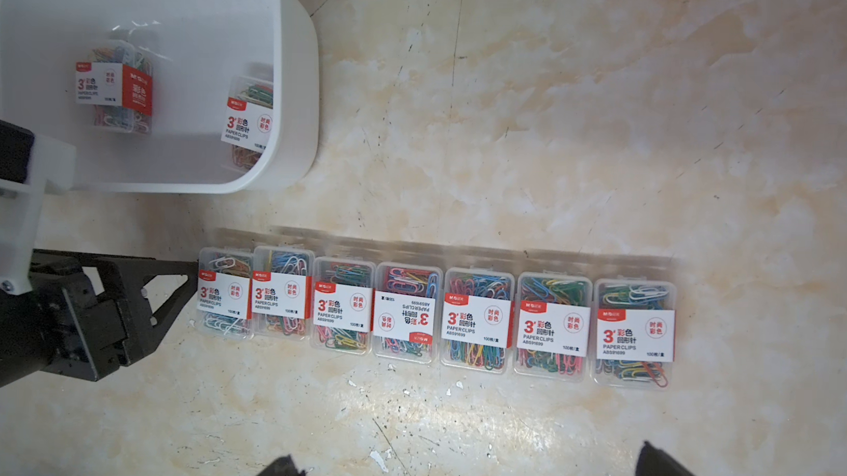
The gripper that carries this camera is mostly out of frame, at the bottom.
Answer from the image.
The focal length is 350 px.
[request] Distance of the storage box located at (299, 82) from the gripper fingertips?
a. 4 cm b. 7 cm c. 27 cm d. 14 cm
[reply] c.
